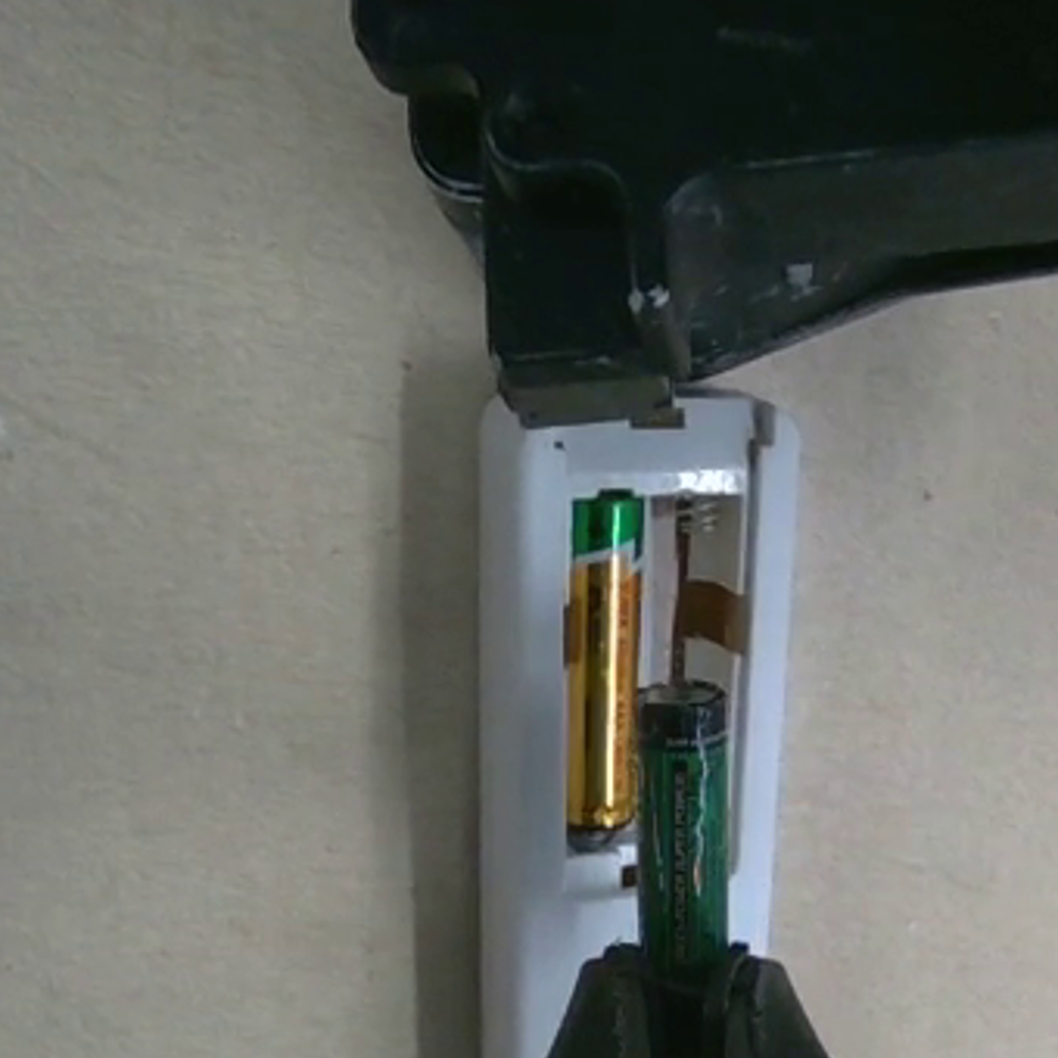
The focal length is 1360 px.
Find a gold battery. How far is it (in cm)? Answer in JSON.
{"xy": [602, 648], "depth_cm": 15.9}
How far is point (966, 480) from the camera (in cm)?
19.7
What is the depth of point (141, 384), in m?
0.151
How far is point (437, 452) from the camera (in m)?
0.166
